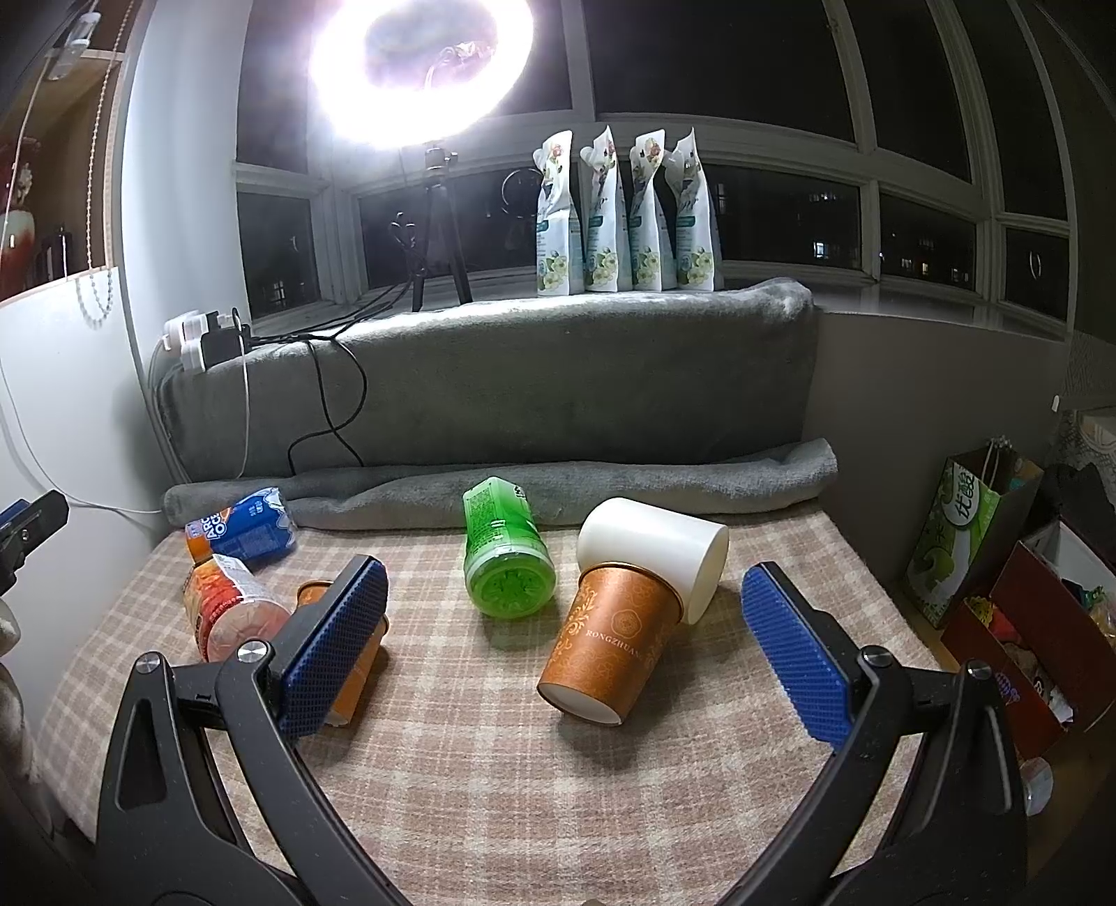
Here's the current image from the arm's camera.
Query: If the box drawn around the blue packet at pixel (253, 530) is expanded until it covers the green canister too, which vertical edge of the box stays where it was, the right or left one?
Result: left
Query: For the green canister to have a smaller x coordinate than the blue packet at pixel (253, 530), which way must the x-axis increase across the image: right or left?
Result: left
